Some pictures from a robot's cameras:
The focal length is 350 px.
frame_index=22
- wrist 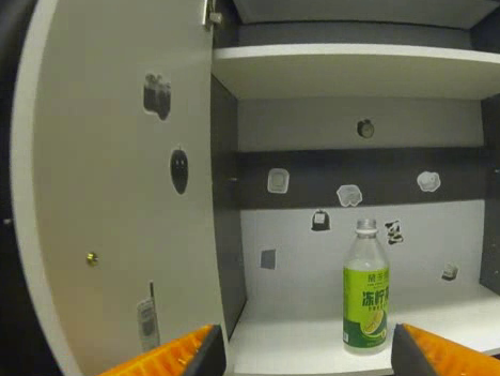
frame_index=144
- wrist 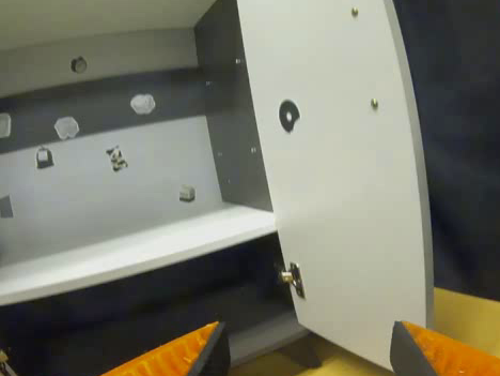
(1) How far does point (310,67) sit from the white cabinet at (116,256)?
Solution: ~36.3 cm
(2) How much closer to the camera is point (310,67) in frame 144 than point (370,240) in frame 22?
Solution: 7.5 cm
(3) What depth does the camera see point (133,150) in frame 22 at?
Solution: ~19.6 cm
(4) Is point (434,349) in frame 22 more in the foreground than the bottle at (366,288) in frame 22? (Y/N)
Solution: Y
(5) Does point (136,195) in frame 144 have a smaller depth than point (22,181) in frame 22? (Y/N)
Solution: N
